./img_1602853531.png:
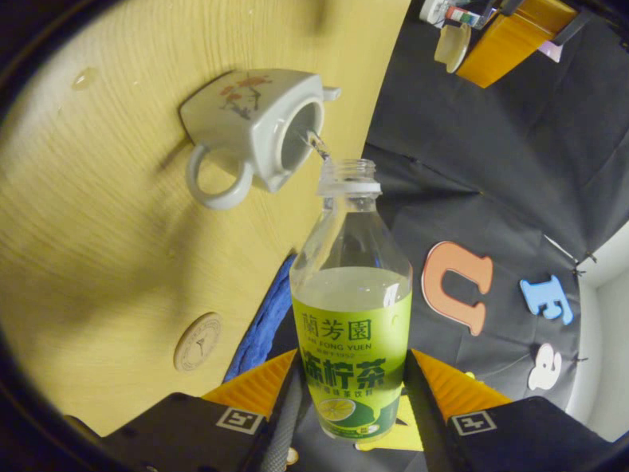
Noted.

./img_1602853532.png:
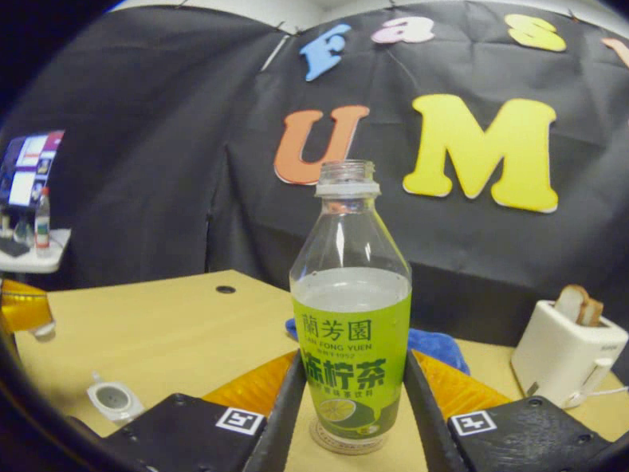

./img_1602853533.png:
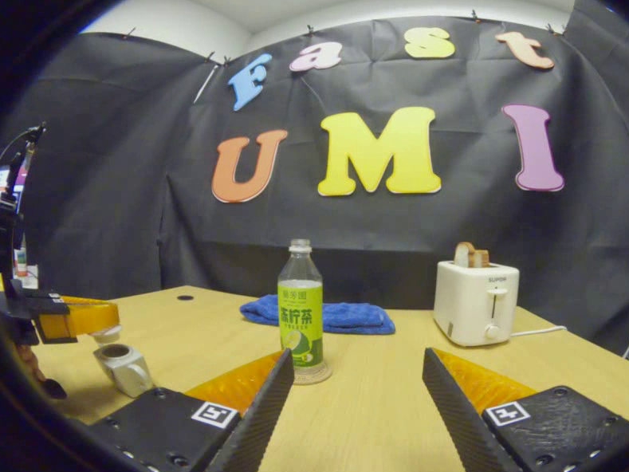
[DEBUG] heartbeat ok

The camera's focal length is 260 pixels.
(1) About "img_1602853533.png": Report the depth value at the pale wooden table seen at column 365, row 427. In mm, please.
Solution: About 195 mm.
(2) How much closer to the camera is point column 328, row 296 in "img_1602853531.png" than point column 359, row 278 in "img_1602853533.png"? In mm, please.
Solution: 583 mm.
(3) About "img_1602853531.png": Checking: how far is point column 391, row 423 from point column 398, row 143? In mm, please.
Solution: About 863 mm.
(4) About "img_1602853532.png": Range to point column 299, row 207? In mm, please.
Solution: About 760 mm.
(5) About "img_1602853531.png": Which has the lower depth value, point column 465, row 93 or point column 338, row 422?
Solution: Point column 338, row 422.
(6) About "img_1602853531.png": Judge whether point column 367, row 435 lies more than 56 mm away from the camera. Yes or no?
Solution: Yes.
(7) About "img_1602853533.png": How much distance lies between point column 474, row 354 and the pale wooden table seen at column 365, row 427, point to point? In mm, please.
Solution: About 257 mm.
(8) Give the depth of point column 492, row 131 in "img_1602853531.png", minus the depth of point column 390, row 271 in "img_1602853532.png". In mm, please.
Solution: 524 mm.
